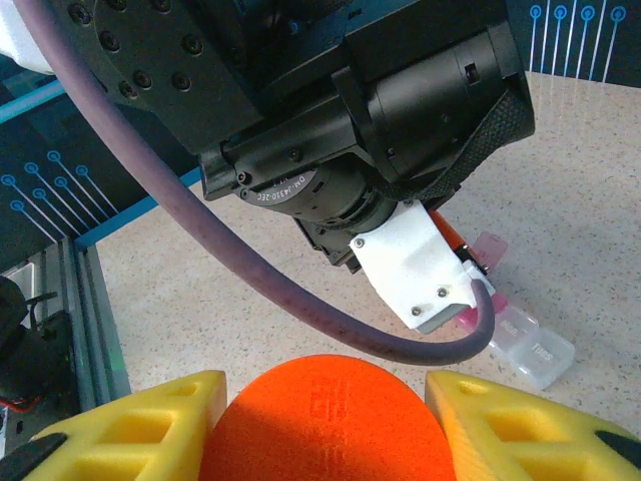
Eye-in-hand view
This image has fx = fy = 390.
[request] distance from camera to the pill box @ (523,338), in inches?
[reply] The depth is 11.7 in.
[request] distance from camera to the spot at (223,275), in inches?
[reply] The depth is 18.9 in.
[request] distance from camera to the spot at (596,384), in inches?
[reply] The depth is 10.9 in.
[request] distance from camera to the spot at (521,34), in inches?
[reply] The depth is 23.3 in.
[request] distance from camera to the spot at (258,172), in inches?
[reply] The depth is 6.6 in.
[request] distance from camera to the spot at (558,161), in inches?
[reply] The depth is 17.6 in.
